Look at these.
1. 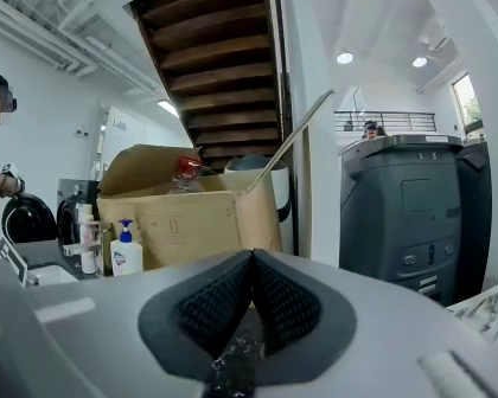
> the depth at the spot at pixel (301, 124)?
Along the camera's viewing axis, the spot at pixel (301, 124) is 29.6cm out.
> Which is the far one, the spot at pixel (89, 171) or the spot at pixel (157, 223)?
Between the spot at pixel (89, 171) and the spot at pixel (157, 223), the object deeper in the scene is the spot at pixel (89, 171).
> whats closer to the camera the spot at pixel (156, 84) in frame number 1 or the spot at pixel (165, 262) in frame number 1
In the comparison between the spot at pixel (156, 84) in frame number 1 and the spot at pixel (165, 262) in frame number 1, the closer to the camera is the spot at pixel (165, 262) in frame number 1.
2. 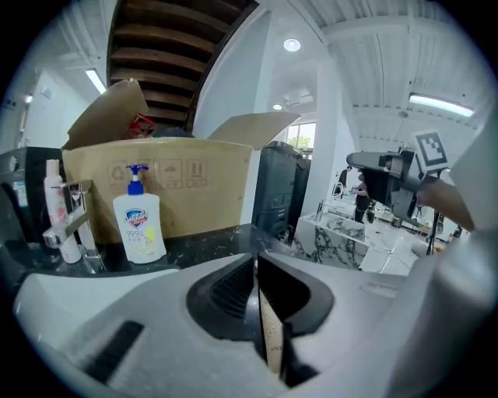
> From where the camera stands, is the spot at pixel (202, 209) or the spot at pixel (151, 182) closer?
Comparing how far the spot at pixel (202, 209) and the spot at pixel (151, 182) are from the camera, the nearer is the spot at pixel (151, 182).
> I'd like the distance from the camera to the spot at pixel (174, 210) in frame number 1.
In camera coordinates, the spot at pixel (174, 210) in frame number 1 has a depth of 39.3cm.
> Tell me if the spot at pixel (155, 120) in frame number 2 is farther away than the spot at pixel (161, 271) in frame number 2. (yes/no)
yes
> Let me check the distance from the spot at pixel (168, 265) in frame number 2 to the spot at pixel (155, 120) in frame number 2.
Straight-line distance, the spot at pixel (168, 265) in frame number 2 to the spot at pixel (155, 120) in frame number 2: 223.9cm.
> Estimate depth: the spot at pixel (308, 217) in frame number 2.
The distance between the lens and the spot at pixel (308, 217) in frame number 2 is 81.4cm.
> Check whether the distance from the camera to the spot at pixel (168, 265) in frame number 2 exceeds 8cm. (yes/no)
yes
